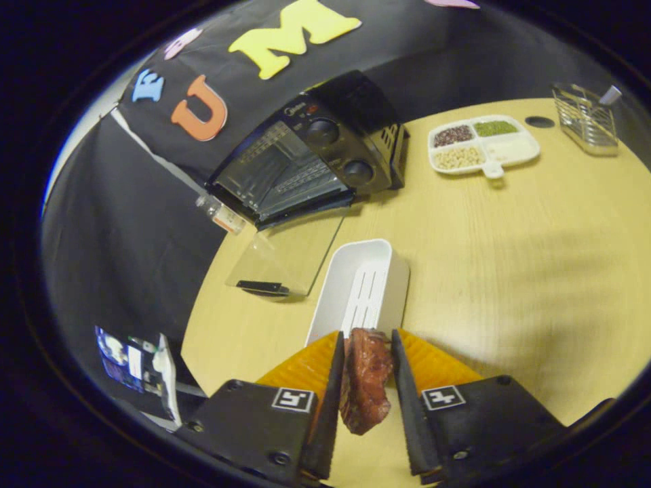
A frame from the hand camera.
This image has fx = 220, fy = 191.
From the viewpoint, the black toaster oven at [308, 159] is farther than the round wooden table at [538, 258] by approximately 0.404 m.
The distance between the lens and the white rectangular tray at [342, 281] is 0.230 m.
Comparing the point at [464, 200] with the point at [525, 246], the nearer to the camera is the point at [525, 246].
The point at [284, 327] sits 0.277 m from the camera.
